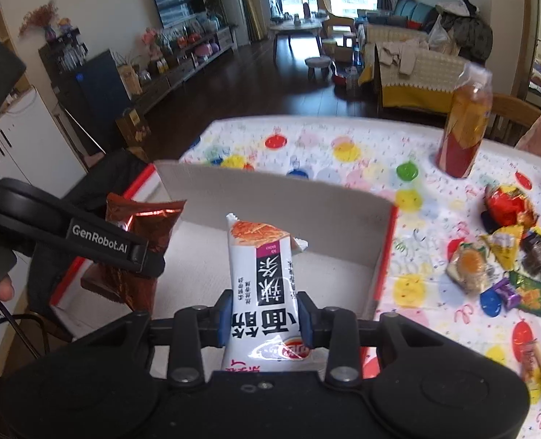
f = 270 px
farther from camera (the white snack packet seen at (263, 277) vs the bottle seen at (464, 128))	bottle
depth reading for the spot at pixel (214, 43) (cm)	315.0
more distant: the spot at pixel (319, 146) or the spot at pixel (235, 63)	spot at pixel (235, 63)
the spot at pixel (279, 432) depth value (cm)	3.8
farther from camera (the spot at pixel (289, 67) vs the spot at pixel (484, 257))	spot at pixel (289, 67)
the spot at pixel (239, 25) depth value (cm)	362.7
